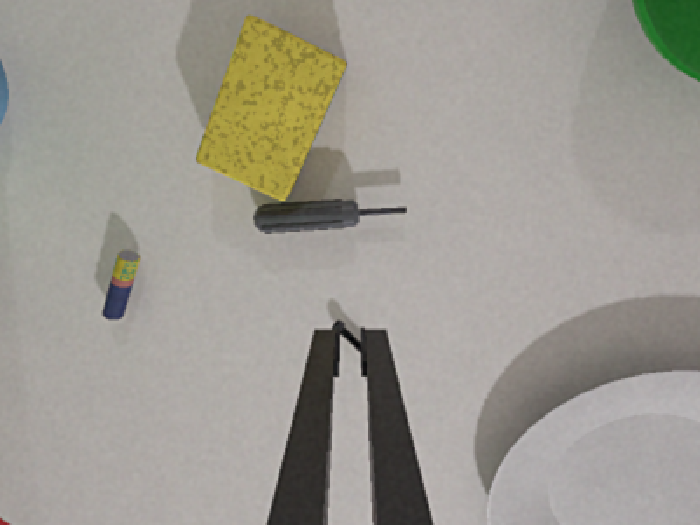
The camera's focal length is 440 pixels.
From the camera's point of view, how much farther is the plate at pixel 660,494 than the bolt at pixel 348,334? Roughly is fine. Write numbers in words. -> Five centimetres
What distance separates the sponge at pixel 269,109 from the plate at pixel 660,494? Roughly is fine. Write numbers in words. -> Forty-two centimetres
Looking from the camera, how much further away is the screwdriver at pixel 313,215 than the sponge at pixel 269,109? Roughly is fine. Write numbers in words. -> Four centimetres
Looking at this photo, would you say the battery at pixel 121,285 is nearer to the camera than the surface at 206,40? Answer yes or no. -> No
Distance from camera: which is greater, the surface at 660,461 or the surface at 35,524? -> The surface at 35,524
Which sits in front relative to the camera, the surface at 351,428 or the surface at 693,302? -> The surface at 693,302
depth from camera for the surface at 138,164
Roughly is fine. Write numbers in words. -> Twenty-eight centimetres
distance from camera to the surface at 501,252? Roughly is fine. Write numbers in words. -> Thirty centimetres
